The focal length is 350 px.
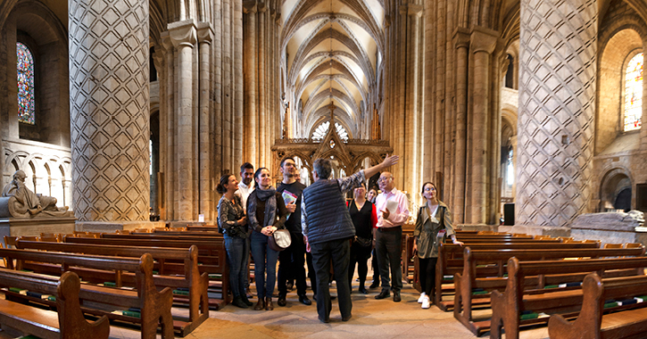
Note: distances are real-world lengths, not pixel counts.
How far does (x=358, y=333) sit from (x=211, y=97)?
33.5 ft

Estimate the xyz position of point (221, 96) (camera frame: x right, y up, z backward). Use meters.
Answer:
(-3.54, 2.53, -12.23)

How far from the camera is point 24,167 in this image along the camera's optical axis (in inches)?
564

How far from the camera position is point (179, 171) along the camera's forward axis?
419 inches

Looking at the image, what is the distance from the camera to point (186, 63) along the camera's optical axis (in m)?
11.0

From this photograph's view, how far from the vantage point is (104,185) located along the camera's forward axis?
5.94 metres

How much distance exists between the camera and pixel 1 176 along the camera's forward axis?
13.2 m

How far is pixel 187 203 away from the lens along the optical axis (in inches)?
425

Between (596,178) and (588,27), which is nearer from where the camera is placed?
(588,27)

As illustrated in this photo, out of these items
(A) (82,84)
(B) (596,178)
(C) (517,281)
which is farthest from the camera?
(B) (596,178)

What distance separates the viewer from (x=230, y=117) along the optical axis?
1287cm

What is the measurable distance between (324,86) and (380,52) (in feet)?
73.6

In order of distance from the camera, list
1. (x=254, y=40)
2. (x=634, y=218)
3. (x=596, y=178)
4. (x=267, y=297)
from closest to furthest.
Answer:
1. (x=267, y=297)
2. (x=634, y=218)
3. (x=596, y=178)
4. (x=254, y=40)

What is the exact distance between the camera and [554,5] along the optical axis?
20.5ft

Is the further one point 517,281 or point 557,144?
point 557,144

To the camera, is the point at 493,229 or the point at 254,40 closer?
the point at 493,229

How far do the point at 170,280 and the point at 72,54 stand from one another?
5172 mm

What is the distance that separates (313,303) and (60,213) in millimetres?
5355

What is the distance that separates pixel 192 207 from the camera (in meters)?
10.9

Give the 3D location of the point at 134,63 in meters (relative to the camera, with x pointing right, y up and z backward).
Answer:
(-3.39, 1.89, -6.30)

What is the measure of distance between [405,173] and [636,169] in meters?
9.28

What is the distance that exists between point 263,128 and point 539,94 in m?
14.7

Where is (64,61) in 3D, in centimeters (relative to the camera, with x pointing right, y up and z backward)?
(-1230, 515, -1672)
